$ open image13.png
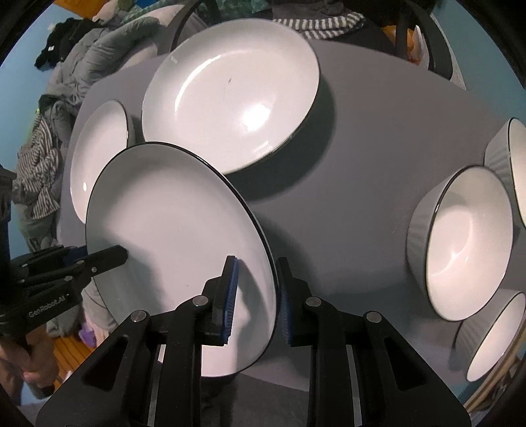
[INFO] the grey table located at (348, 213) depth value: 14.7 cm
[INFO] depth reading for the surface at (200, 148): 17.8 cm
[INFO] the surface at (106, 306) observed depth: 13.8 cm
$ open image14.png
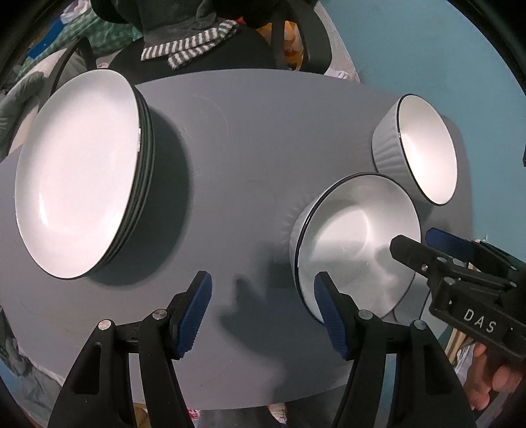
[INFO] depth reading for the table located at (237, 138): 15.2 cm
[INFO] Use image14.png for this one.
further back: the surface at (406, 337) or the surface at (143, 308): the surface at (143, 308)
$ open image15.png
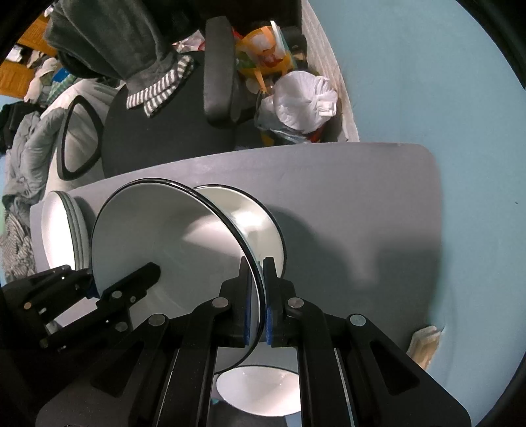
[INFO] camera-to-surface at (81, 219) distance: 22.3 cm
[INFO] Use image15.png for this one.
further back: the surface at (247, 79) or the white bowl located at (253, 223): the surface at (247, 79)
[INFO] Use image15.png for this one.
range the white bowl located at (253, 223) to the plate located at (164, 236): 6.7 cm
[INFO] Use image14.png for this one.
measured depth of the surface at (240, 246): 15.9 cm
